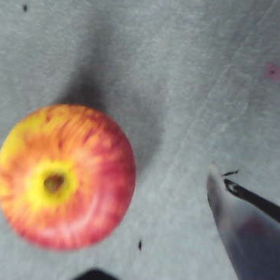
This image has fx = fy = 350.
- how far forward must the claw go to be level with the apple at (65, 175)
A) 3.8cm B) 2.1cm
- B
- Side of the apple at (65, 175) with respect to the end effector: left or right?
A) right B) left
- B
